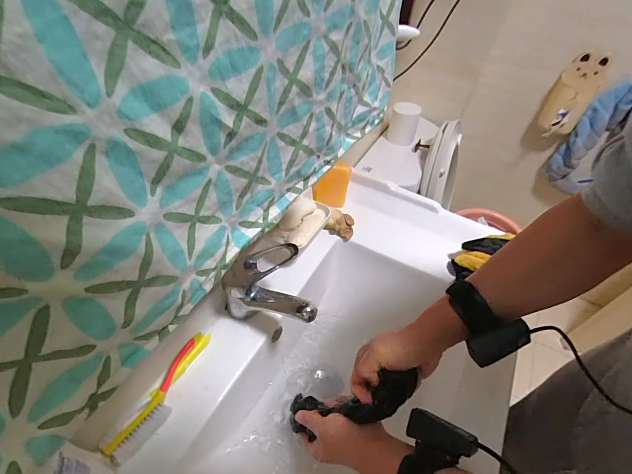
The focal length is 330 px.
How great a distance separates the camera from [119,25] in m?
0.125

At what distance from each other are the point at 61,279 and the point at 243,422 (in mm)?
481

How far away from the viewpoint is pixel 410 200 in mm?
723

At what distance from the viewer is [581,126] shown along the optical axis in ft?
3.751

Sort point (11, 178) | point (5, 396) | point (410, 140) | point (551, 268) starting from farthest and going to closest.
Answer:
point (410, 140) → point (551, 268) → point (5, 396) → point (11, 178)

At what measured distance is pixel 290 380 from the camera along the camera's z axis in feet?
1.894

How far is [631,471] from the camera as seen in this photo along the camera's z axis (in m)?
0.400

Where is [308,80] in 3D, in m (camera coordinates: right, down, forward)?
(-0.005, -0.107, 0.237)

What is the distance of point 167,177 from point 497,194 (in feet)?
5.210

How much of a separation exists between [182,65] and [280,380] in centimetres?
53.9

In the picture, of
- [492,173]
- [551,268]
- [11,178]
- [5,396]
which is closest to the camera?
[11,178]

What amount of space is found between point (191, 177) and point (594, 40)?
1.604m

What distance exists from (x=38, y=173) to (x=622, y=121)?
1.524 metres

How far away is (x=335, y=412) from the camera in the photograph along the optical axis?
44.2cm

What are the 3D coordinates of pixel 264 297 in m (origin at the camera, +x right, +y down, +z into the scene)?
(-0.076, 0.092, 0.489)

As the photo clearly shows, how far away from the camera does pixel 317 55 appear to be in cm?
23.3

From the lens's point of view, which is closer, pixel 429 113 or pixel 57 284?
pixel 57 284

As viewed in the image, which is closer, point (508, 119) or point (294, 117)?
point (294, 117)

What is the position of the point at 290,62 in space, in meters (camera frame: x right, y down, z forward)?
(-0.016, -0.110, 0.218)

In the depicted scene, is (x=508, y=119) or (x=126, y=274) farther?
(x=508, y=119)

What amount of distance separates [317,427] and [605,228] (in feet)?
1.398

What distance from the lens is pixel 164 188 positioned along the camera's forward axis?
17.0 centimetres

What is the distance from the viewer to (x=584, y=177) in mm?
1246
